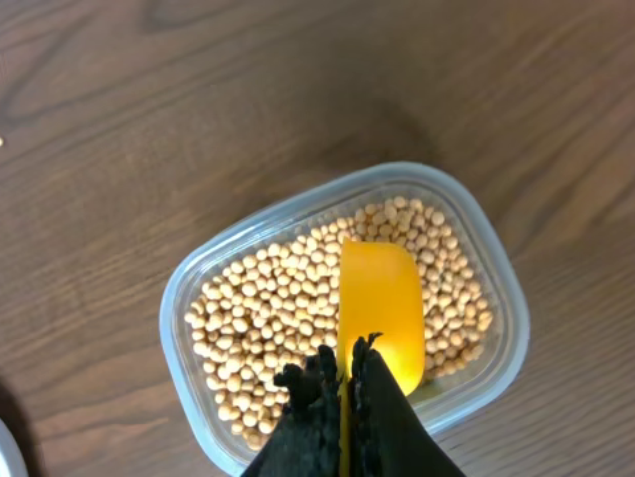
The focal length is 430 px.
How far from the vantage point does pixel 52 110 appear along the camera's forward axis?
31.5 centimetres

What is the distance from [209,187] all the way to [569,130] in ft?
0.758

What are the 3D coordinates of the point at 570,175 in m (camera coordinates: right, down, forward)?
(0.154, -0.038, 0.253)

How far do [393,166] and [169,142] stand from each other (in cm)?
17.3

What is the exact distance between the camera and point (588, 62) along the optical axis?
0.259 m

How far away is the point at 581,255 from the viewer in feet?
0.809

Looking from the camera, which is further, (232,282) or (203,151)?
(203,151)

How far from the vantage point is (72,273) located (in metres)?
0.297

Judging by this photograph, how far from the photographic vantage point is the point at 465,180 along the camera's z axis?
0.263m

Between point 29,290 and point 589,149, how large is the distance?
0.377m

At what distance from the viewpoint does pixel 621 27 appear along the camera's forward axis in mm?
259

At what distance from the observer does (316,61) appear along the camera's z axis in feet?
0.945

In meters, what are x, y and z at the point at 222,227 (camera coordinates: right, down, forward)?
(-0.061, -0.007, 0.284)

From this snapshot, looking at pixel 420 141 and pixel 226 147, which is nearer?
pixel 420 141

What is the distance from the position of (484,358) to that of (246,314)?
0.117m

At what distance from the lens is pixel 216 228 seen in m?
0.284

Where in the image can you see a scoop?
(380, 312)

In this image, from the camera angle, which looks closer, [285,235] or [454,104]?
[285,235]
